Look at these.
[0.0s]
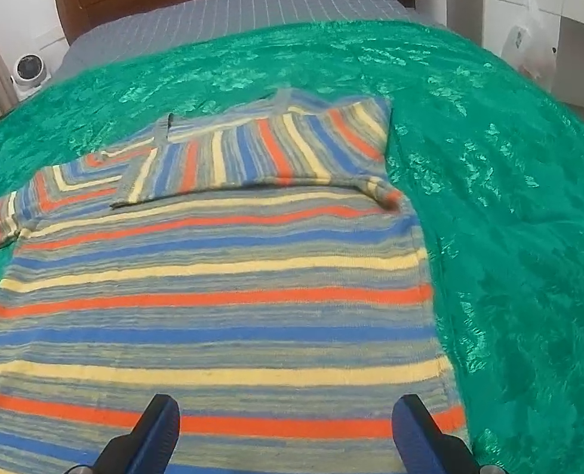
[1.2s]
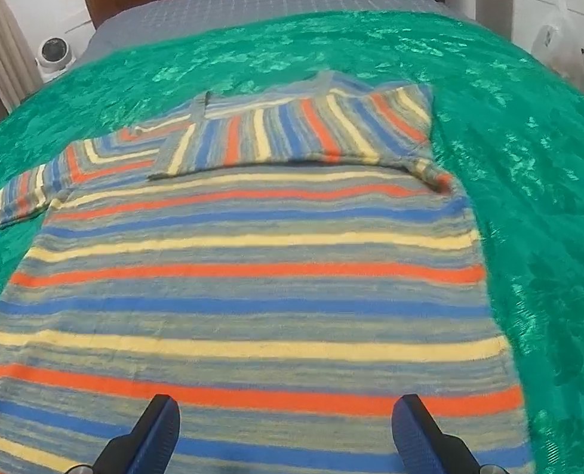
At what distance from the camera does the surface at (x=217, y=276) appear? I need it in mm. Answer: 219 millimeters.
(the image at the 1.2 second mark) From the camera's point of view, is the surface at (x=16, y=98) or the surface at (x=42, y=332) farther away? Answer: The surface at (x=16, y=98).
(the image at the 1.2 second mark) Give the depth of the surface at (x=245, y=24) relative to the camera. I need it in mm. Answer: 921 millimeters.
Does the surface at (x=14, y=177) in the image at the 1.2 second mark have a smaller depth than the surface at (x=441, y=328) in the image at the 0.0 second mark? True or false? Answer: False.
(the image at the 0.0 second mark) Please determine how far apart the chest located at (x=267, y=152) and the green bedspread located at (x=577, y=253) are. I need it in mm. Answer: 283 millimeters.
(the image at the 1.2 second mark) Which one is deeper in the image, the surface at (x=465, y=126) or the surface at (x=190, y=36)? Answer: The surface at (x=190, y=36).
